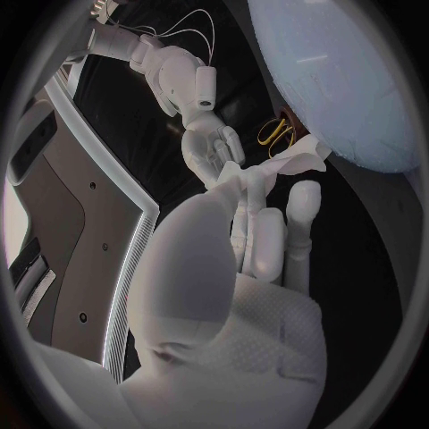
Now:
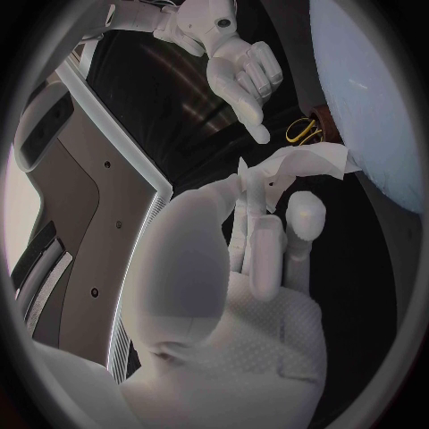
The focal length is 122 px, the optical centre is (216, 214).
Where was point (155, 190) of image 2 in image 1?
[141, 211]
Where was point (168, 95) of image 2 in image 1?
[151, 115]
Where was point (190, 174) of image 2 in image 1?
[176, 193]
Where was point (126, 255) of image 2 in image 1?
[114, 277]
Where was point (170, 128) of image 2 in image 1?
[153, 147]
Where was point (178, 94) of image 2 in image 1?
[160, 113]
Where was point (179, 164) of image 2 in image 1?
[164, 183]
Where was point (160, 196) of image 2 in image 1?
[146, 216]
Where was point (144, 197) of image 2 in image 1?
[130, 219]
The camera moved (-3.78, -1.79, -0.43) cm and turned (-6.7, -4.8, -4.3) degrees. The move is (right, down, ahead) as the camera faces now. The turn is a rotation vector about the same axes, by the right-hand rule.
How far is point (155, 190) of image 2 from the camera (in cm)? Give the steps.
Match in image 1: (141, 211)
Lens distortion: too large to triangulate
Depth ≈ 140.1 cm
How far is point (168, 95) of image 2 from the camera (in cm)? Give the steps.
Match in image 1: (151, 115)
Lens distortion: too large to triangulate
Depth ≈ 85.2 cm
